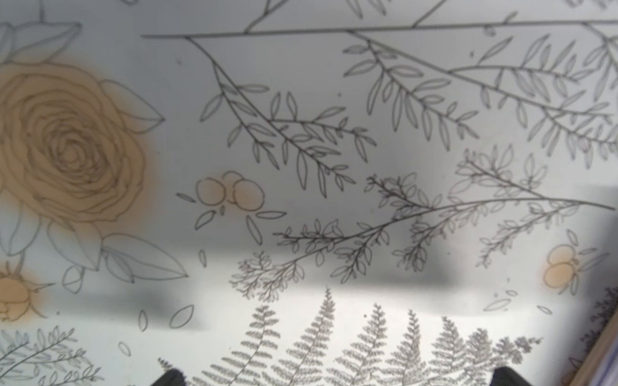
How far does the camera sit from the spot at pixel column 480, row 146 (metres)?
around 0.08 m
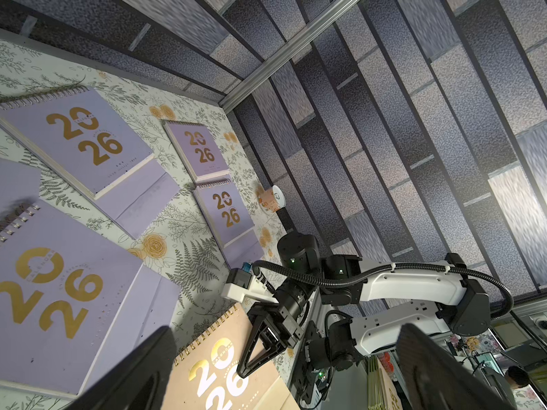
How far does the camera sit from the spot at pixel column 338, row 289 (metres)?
around 0.41 m
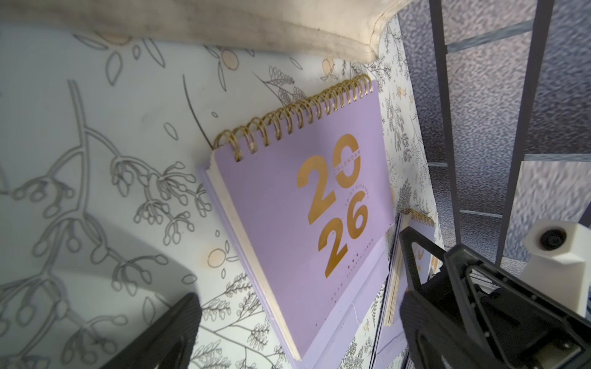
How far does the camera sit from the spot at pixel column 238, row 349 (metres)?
around 0.12 m
